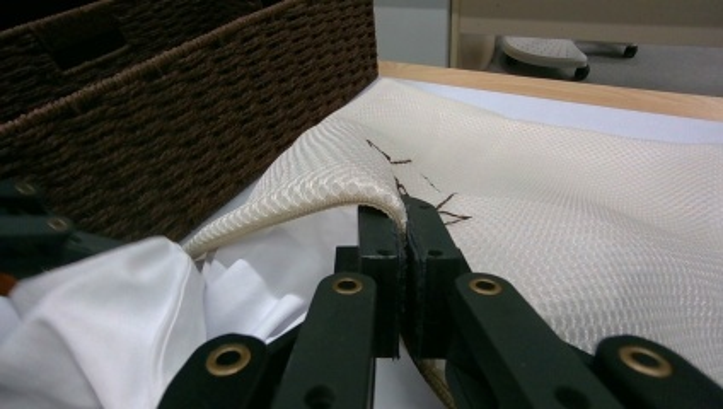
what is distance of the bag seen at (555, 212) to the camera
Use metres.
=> 0.231m
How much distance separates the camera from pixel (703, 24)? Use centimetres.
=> 100.5cm
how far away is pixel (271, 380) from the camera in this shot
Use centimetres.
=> 6.0cm
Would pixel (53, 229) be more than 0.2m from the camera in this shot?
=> no
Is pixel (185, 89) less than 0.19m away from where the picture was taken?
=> no
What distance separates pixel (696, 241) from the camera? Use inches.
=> 8.5in
